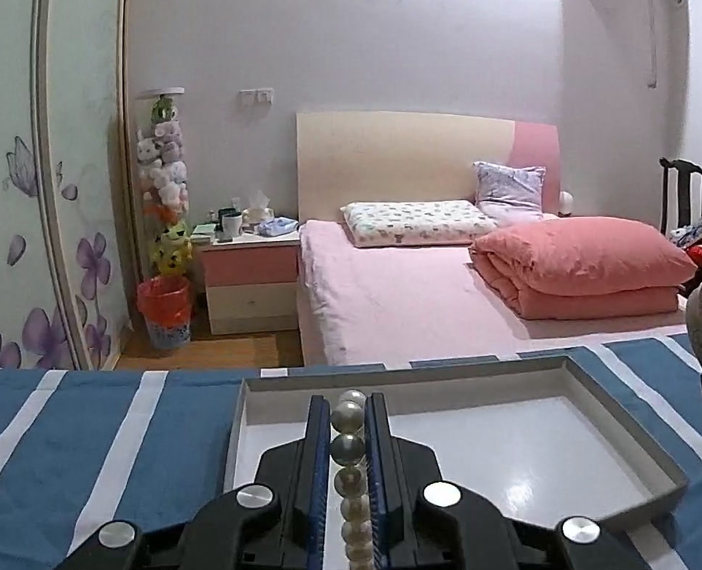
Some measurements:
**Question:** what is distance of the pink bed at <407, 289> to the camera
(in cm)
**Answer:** 147.0 centimeters

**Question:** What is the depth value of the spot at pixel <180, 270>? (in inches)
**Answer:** 80.2 inches

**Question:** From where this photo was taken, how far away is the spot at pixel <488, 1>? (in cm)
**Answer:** 204.2 centimeters

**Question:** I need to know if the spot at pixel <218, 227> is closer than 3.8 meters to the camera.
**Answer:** yes

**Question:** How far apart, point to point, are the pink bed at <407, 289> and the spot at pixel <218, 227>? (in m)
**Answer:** 1.041 meters

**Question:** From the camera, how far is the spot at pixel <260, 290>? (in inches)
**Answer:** 79.5 inches

